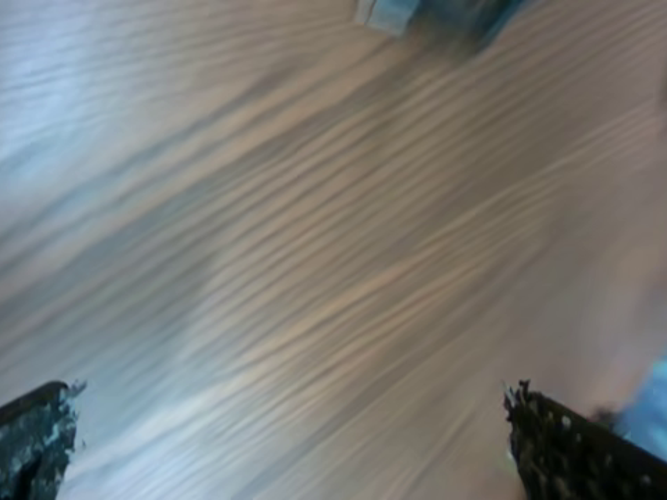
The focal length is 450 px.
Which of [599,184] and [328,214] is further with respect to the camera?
[599,184]

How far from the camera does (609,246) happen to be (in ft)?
1.62

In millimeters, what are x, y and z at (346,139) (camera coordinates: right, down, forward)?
(6, -56, 232)

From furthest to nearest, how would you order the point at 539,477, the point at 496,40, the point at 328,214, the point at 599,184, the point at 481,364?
the point at 599,184
the point at 481,364
the point at 496,40
the point at 328,214
the point at 539,477

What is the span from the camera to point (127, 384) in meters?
0.18

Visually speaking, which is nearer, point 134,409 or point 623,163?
point 134,409

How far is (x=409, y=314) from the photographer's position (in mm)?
295

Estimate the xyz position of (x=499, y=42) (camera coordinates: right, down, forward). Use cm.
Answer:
(10.6, -13.4, 29.9)

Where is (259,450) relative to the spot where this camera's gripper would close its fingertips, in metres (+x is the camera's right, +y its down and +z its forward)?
(-0.031, 0.073, 0.142)

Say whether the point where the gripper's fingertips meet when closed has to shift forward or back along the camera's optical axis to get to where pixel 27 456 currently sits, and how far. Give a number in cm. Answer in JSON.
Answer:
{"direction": "back", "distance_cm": 2.0}

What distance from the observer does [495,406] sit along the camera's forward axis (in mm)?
401

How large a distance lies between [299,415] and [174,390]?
0.264 feet

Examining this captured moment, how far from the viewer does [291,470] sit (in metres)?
0.25

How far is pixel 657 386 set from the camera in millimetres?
903

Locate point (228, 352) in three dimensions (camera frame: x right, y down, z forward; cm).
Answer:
(-5.0, 4.9, 21.1)

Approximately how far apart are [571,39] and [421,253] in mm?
216

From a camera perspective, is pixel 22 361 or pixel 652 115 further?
pixel 652 115

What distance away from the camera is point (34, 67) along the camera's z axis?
140 millimetres

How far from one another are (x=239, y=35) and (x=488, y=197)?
0.21m

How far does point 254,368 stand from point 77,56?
15.5 cm

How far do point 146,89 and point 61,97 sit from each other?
0.03m

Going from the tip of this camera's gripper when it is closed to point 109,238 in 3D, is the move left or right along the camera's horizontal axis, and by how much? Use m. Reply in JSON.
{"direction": "left", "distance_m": 0.077}

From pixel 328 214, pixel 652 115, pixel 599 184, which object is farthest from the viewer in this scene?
pixel 652 115

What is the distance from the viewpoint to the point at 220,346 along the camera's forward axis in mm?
207

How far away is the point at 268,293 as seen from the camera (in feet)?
0.72

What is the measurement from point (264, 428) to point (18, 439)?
0.18 m

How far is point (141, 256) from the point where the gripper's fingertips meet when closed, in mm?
110
